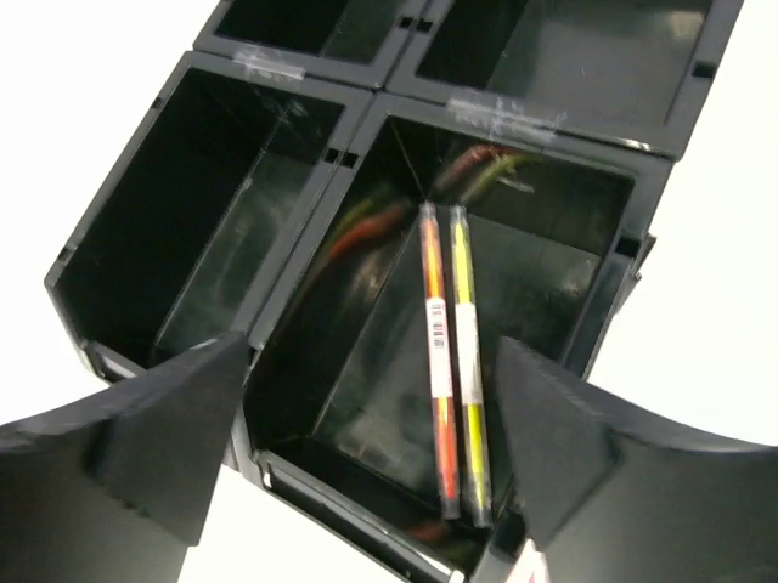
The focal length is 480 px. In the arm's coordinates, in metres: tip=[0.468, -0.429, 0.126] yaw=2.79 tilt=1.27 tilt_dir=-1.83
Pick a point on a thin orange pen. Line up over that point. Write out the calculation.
Thin orange pen: at (435, 352)
Where the gripper would land: (430, 398)
Gap right in the picture ≈ 0.005 m
Gap up in the picture ≈ 0.021 m
Picture right, in the arm's axes = (cos(yaw), sin(yaw)) = (cos(2.79), sin(2.79)) = (-0.939, 0.344)
Picture up, in the arm's axes = (-sin(yaw), cos(yaw)) = (-0.344, -0.939)
Move = gap right × picture right + gap up × picture up = 0.005 × (-0.939, 0.344) + 0.021 × (-0.344, -0.939) = (-0.012, -0.018) m
Target = tip + move = (0.468, -0.429) + (-0.012, -0.018) = (0.456, -0.447) m
Length of the move = √((-0.012)² + (-0.018)²) = 0.022 m
Already lined up (within 0.02 m)? 0.022 ≥ 0.02, so no
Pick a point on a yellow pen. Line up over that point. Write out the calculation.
Yellow pen: at (466, 352)
Where the gripper would land: (430, 398)
Gap right in the picture ≈ 0.019 m
Gap up in the picture ≈ 0.020 m
Picture right, in the arm's axes = (cos(yaw), sin(yaw)) = (cos(2.79), sin(2.79)) = (-0.939, 0.344)
Picture up, in the arm's axes = (-sin(yaw), cos(yaw)) = (-0.344, -0.939)
Move = gap right × picture right + gap up × picture up = 0.019 × (-0.939, 0.344) + 0.020 × (-0.344, -0.939) = (-0.025, -0.012) m
Target = tip + move = (0.468, -0.429) + (-0.025, -0.012) = (0.443, -0.441) m
Length of the move = √((-0.025)² + (-0.012)²) = 0.028 m
Already lined up (within 0.02 m)? 0.028 ≥ 0.02, so no
